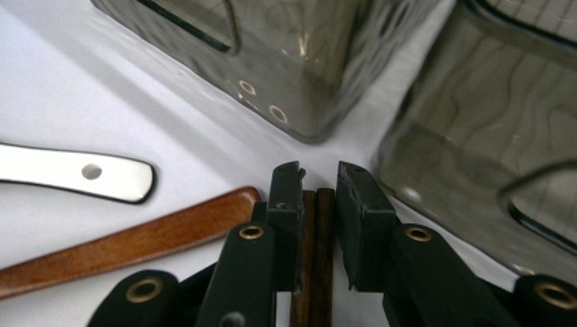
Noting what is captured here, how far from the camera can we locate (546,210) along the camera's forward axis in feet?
0.232

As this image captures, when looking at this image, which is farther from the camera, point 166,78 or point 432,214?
point 166,78

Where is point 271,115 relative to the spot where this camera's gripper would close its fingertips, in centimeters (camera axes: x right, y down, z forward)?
(-1.6, -2.8, 0.6)

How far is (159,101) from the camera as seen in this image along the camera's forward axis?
0.131 m

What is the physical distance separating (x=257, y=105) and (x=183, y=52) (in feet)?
0.136

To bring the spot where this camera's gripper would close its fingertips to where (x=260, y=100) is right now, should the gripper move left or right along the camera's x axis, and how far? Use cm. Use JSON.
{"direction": "left", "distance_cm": 2.0}

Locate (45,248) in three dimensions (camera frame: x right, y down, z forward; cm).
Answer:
(-8.8, 3.1, 10.6)

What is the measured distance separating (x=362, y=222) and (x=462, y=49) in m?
0.041

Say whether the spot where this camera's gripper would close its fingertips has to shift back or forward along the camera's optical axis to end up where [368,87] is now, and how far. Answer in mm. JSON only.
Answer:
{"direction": "forward", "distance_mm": 19}

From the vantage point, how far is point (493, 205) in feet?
0.265

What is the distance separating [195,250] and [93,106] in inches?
3.23

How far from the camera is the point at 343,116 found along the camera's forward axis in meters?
0.122

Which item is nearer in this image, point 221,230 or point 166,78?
point 221,230

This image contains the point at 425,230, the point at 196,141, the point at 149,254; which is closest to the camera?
the point at 425,230

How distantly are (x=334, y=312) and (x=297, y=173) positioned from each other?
0.136 feet

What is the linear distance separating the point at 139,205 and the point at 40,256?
3.3cm

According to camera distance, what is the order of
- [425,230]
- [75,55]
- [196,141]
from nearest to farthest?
[425,230]
[196,141]
[75,55]

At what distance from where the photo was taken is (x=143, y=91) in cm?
13.4

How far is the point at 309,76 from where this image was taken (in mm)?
87

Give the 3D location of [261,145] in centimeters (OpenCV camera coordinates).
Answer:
(-1.1, -0.8, 12.2)

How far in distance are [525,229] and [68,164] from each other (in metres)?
0.147

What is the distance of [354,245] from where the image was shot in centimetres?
7.4

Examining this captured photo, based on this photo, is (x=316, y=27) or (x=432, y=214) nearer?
(x=316, y=27)

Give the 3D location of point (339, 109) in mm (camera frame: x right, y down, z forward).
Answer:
(20, -21, 111)

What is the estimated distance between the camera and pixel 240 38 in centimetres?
9.1

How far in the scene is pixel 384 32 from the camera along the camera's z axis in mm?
99

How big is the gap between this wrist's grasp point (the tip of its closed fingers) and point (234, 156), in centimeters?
3.4
